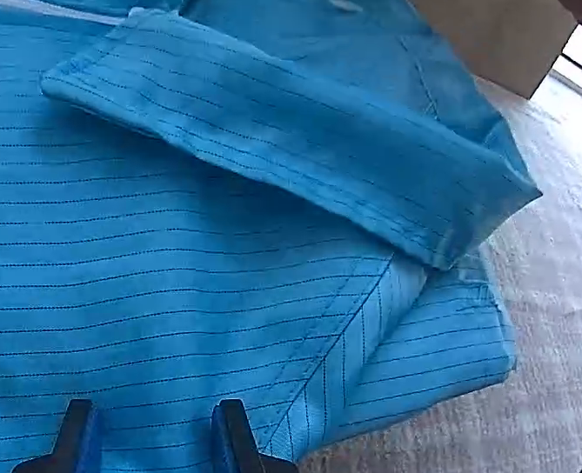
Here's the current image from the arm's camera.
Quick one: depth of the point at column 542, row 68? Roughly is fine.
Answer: 52 cm
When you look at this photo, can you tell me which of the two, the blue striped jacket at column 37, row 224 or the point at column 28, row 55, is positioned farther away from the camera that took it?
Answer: the point at column 28, row 55
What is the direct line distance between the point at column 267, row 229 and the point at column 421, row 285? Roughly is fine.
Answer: 5 cm
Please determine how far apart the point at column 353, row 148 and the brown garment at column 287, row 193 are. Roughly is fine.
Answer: brown garment not visible
